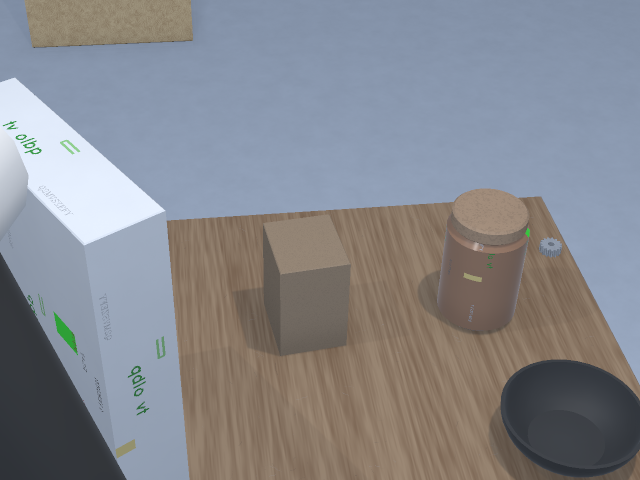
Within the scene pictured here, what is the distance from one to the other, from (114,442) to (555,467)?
34.2cm

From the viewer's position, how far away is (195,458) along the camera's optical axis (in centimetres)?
82.7

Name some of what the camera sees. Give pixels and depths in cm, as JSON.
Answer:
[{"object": "jar", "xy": [483, 259], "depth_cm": 89.2}, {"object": "bowl", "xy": [571, 417], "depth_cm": 86.6}]

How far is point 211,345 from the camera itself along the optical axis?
0.929 metres

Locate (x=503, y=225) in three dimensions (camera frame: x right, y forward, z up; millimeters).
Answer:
(160, 885, 13)

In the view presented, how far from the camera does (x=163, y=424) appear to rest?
0.692m

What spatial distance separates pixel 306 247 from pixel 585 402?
27.4 centimetres

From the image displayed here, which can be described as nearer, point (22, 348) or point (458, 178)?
point (22, 348)

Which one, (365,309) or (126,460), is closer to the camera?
(126,460)

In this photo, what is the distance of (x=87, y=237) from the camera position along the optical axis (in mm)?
569

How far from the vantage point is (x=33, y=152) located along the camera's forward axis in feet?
2.081

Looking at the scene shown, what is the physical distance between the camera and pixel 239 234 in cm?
105.8

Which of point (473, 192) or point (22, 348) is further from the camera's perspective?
point (473, 192)

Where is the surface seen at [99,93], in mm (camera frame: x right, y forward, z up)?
(-598, 2756, 397)

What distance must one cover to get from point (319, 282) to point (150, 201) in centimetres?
30.2

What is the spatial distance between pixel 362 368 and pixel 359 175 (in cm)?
159.5

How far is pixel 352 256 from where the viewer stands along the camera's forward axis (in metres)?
1.034

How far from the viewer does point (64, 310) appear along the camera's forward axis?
0.642 metres
